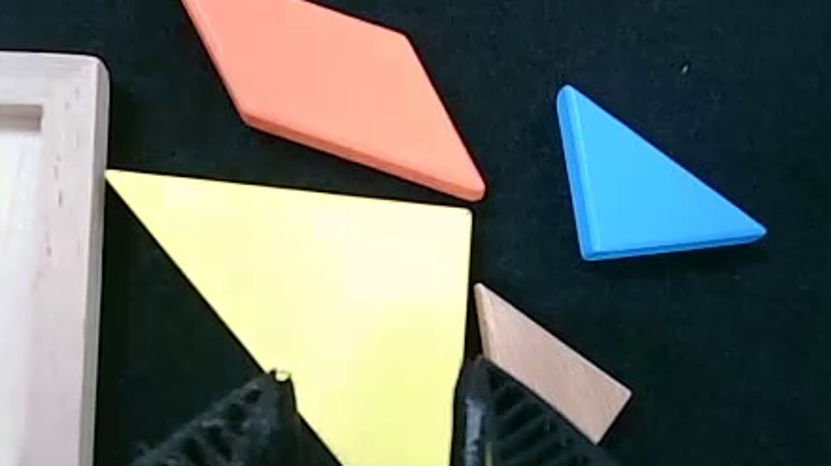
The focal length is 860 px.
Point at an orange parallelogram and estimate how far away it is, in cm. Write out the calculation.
Location: (323, 76)
Endpoints: (301, 145), (347, 13)
Apparent span = sqrt((347 - 301)**2 + (145 - 13)**2) = 140 px
Real span ~ 2.8 cm
Depth = focal length * real span / apparent span = 860 * 2.8 / 140 = 17.2 cm
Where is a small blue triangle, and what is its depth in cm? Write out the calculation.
Location: (639, 193)
Endpoints: (591, 259), (667, 156)
Apparent span = sqrt((667 - 591)**2 + (259 - 156)**2) = 128 px
Real span ~ 2.5 cm
Depth = focal length * real span / apparent span = 860 * 2.5 / 128 = 16.8 cm
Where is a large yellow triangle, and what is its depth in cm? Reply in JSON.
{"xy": [340, 308], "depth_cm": 15.9}
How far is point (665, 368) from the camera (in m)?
0.168
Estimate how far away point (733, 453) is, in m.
0.166
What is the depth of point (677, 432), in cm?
16.6
